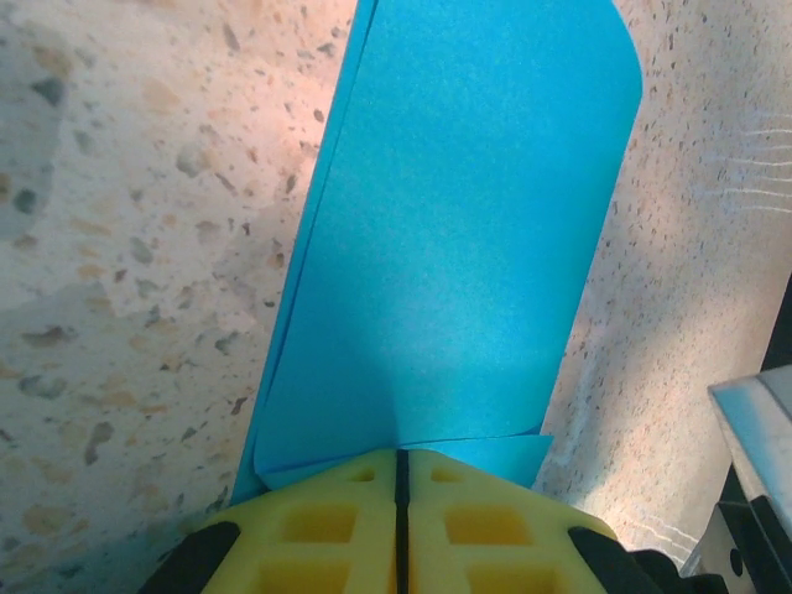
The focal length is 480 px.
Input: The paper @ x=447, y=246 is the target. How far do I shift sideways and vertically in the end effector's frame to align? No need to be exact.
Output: Move the gripper 1cm right and 4cm up.
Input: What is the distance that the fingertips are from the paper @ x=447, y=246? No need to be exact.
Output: 4cm away.
